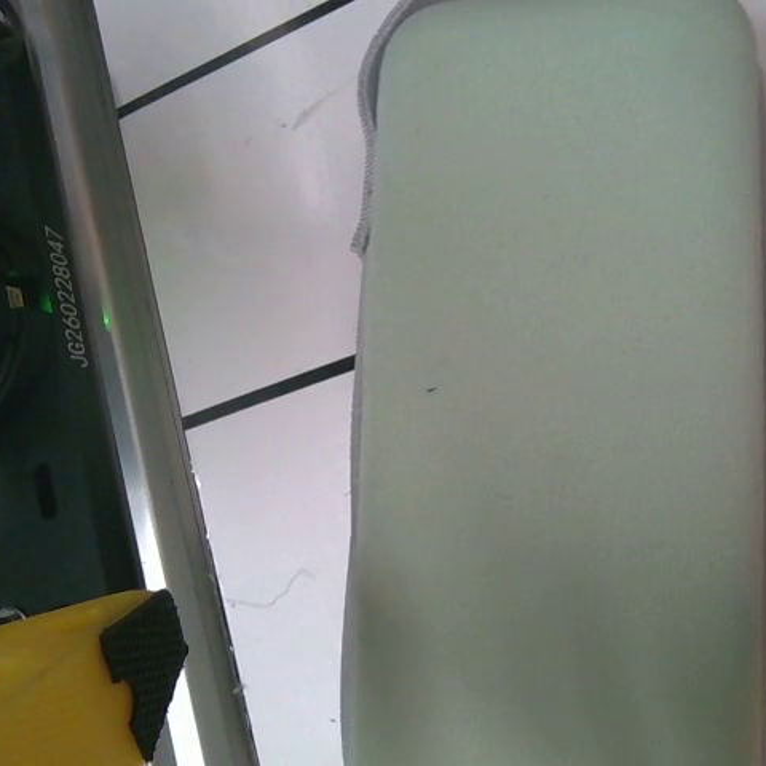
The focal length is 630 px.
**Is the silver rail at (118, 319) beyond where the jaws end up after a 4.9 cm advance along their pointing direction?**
Yep.

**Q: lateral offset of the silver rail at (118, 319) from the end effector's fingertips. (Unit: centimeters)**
left: 10.6

